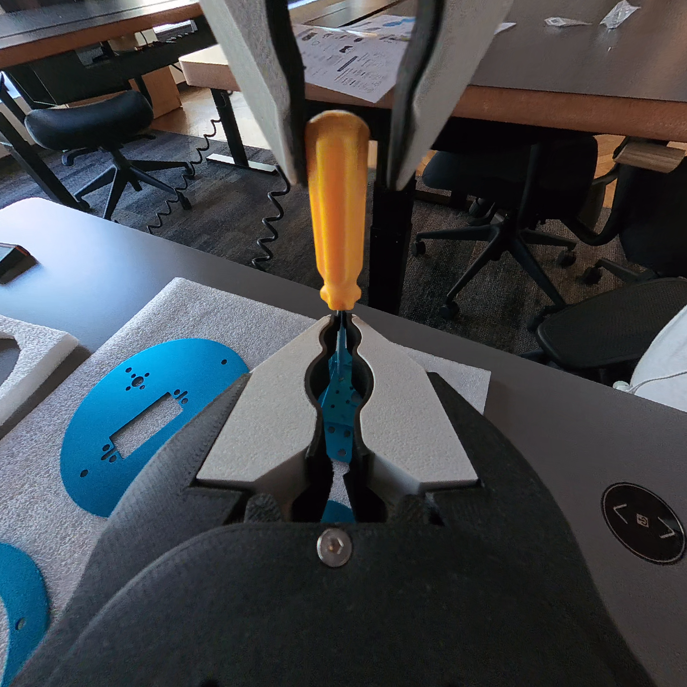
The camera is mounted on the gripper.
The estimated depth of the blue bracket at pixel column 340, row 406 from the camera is 185 mm.
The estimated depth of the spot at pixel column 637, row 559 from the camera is 137 mm.
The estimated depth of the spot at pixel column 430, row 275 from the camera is 1273 mm.
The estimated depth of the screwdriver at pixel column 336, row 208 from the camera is 91 mm.
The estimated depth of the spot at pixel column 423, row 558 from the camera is 49 mm.
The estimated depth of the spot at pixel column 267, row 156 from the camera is 2039 mm.
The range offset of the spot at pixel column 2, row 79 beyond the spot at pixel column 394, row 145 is 1129 mm.
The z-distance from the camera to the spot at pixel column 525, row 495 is 61 mm.
